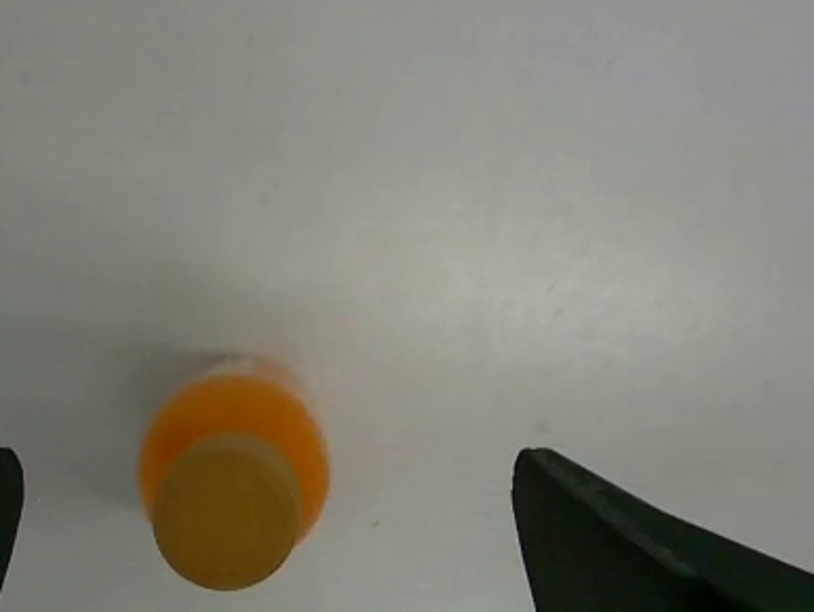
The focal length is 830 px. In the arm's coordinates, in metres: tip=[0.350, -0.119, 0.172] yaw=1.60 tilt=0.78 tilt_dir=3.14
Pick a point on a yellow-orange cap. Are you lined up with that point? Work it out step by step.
Yellow-orange cap: at (228, 505)
Spot straight below the gripper: (269, 386)
Error right in the picture ≈ -0.011 m
Error up in the picture ≈ -0.025 m
Picture right, in the arm's axes = (cos(yaw), sin(yaw)) = (cos(1.60), sin(1.60)) = (-0.029, 1.000)
Picture up, in the arm's axes = (-sin(yaw), cos(yaw)) = (-1.000, -0.029)
Move = error right * picture right + error up * picture up = -0.011 * (-0.029, 1.000) + (-0.025) * (-1.000, -0.029) = (0.025, -0.010) m
New position = tip + move = (0.350, -0.119) + (0.025, -0.010) = (0.375, -0.129) m
Distance to move = sqrt(0.025^2 + (-0.010)^2) = 0.027 m
Lined up (within 0.02 m)? 0.027 >= 0.02, so no
